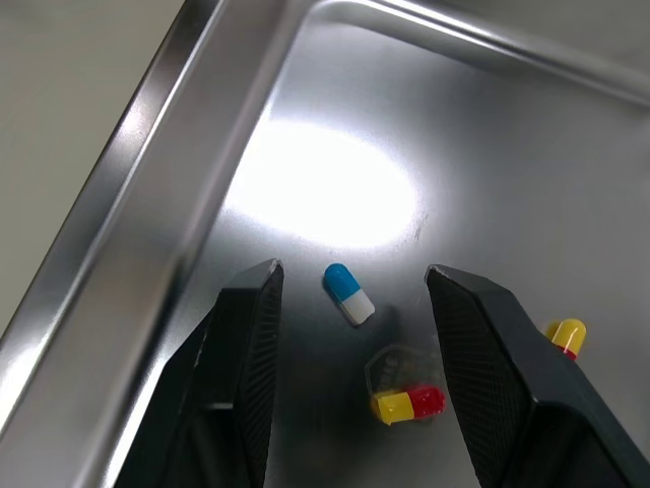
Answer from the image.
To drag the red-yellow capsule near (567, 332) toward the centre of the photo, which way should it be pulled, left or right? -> Left.
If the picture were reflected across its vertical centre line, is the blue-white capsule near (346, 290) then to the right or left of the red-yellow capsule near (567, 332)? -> Right.
